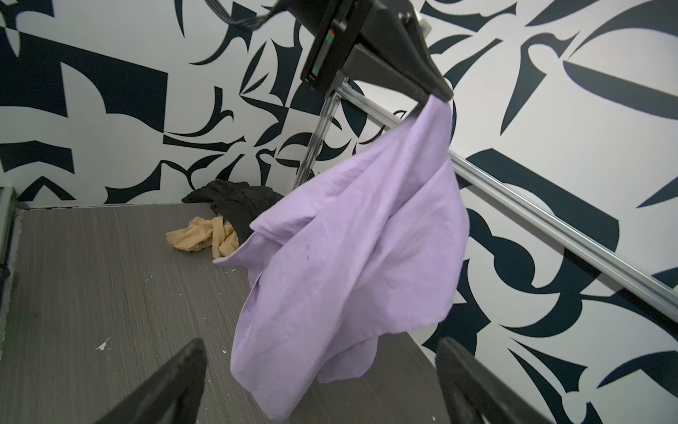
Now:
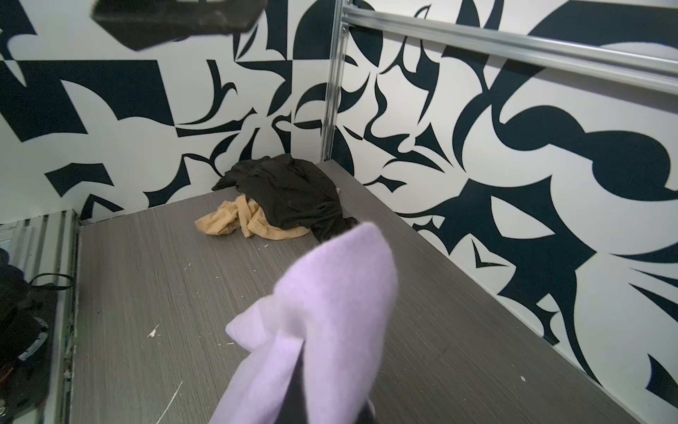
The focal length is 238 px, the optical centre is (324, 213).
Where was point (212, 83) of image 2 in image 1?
[212, 106]
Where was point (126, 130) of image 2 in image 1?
[111, 124]
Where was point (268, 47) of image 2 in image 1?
[272, 92]
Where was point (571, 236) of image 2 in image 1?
[476, 307]
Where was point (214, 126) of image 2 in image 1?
[202, 142]
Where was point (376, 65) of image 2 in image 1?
[357, 135]
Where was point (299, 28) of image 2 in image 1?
[301, 86]
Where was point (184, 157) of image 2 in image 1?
[162, 163]
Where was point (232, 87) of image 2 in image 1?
[230, 114]
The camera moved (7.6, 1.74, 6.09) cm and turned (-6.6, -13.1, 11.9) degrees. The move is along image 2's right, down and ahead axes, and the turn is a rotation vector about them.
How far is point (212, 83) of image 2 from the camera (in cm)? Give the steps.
In image 1: (212, 106)
Lens distortion: small, but non-square pixels can throw off triangulation
Depth by eye ~ 59.8 cm
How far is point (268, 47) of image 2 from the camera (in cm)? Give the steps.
In image 1: (272, 92)
Lens distortion: small, but non-square pixels can throw off triangulation
Depth by eye ~ 62.4 cm
